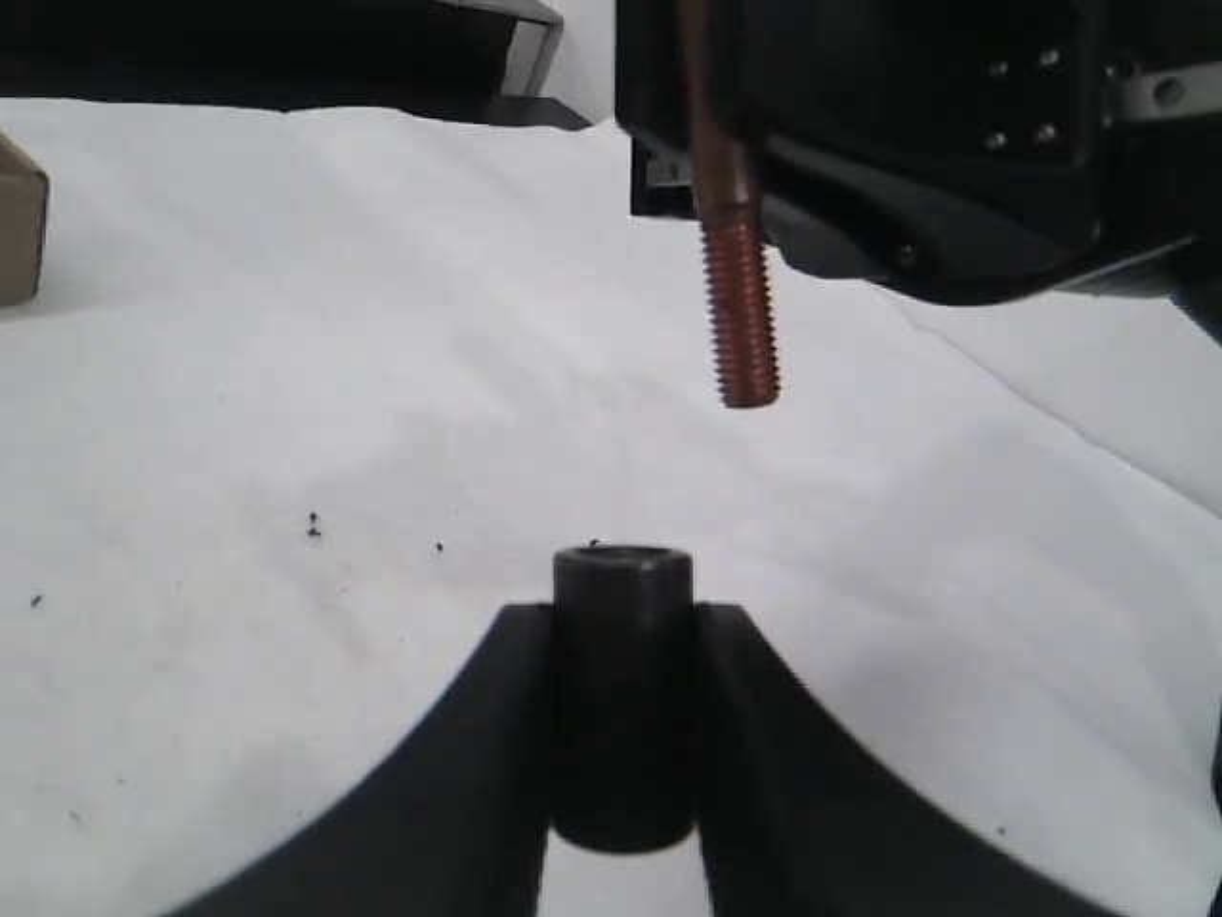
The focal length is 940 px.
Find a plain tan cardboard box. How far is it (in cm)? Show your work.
Pixel: (23, 182)
Endpoints: (24, 155), (24, 300)
Apparent size = 300 − 155 = 145 px
Real size ≈ 5.1 cm
Depth = focal length × real size ÷ apparent size = 940 × 5.1 ÷ 145 = 33.1 cm
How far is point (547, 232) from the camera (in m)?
0.580
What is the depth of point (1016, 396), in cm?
69.5
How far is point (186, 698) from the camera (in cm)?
24.7
